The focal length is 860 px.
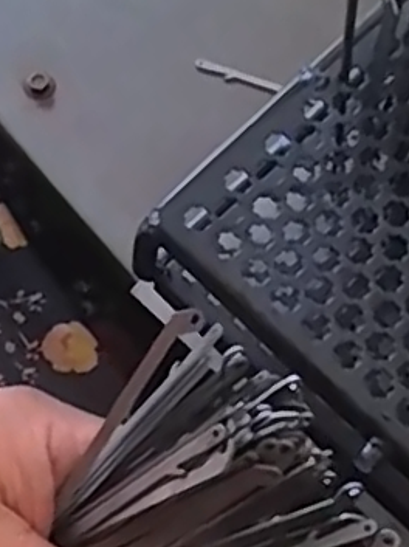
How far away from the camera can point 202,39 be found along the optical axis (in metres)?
0.395

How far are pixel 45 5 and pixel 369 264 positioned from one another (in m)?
0.222

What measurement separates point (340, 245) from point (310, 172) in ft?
0.081

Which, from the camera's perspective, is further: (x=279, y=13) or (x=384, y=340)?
(x=279, y=13)

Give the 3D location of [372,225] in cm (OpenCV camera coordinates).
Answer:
(5.0, -1.4, 26.1)

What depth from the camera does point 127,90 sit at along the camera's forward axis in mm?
384

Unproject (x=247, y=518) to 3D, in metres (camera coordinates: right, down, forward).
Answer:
(0.011, 0.062, 0.216)

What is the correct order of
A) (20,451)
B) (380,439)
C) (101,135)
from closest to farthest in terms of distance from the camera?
(20,451), (380,439), (101,135)

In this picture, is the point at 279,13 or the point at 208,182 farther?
the point at 279,13

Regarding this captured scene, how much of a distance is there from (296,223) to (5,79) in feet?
0.599

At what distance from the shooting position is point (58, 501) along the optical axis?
0.705ft

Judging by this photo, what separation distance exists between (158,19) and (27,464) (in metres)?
0.251

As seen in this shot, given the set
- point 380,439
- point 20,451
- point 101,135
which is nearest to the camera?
point 20,451

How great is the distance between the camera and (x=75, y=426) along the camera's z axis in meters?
0.221

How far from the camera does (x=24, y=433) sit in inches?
8.36

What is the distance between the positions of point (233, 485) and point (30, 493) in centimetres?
5.0

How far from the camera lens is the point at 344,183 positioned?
10.48 inches

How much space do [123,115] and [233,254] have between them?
0.148 meters

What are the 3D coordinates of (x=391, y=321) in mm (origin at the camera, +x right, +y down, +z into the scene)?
(54, 14, 251)

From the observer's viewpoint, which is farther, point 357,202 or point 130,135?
point 130,135

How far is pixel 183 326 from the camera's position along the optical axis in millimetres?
208

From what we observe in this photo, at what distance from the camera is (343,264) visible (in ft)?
0.840

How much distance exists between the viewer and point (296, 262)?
0.256m
